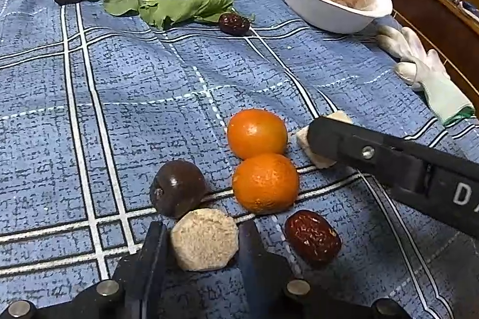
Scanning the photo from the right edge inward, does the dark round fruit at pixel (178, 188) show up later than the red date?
yes
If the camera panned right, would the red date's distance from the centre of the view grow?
no
